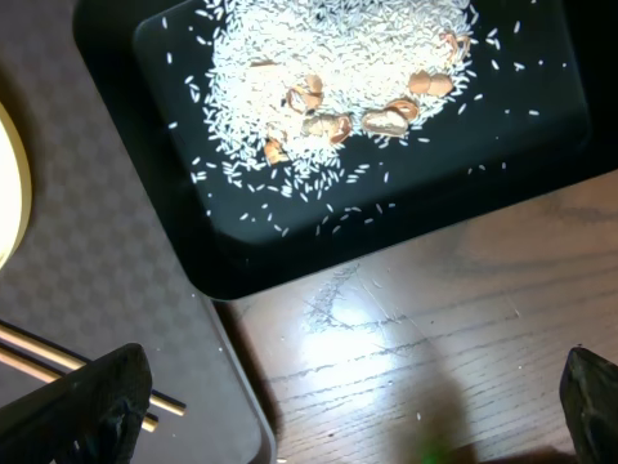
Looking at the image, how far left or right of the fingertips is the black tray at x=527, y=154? right 10.8 centimetres
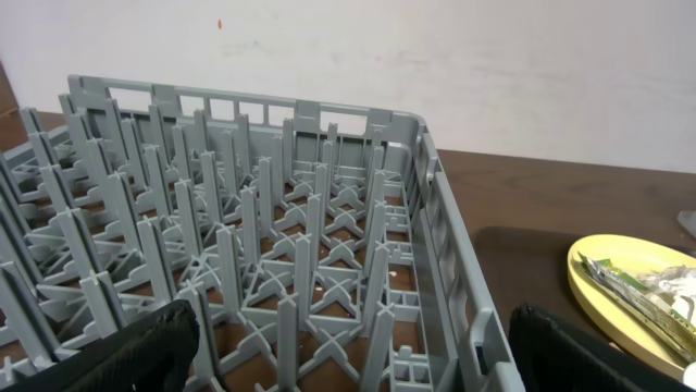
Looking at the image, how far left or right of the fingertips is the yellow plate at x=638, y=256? right 31.7 centimetres
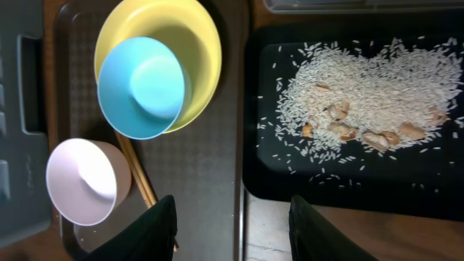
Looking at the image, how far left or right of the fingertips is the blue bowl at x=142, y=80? left 11.9 centimetres
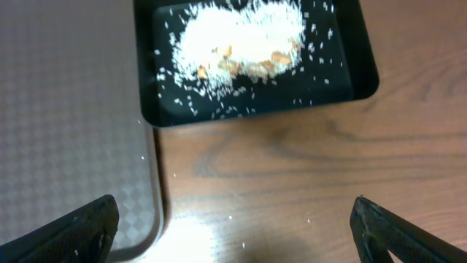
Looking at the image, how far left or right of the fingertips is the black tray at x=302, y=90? right 8.9 centimetres
